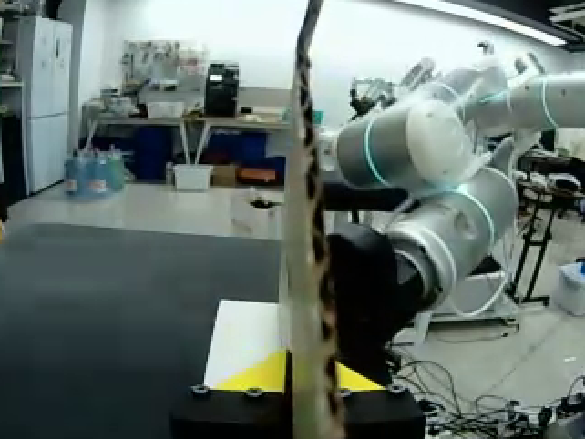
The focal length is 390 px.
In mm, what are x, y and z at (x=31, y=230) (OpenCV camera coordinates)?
(-547, 25, 676)

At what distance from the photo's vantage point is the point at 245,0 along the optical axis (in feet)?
14.495

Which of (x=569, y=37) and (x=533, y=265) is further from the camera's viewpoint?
(x=569, y=37)

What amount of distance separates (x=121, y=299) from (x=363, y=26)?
4929 mm

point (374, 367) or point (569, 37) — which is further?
point (569, 37)

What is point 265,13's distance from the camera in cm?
446.5

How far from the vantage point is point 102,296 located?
485 millimetres

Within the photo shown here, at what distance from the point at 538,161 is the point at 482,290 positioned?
3773 millimetres

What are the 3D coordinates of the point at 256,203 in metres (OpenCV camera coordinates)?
(-0.233, -0.105, 2.455)

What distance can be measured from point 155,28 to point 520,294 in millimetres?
5055

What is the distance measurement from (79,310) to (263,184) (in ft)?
12.872

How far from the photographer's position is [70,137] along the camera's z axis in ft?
13.558

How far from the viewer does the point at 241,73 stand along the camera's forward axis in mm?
4657

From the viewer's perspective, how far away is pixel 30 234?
25.77 inches

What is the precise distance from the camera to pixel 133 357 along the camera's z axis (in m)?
0.374

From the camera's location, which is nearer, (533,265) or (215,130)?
(533,265)

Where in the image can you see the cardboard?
[314, 239]

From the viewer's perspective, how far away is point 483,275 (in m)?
1.706
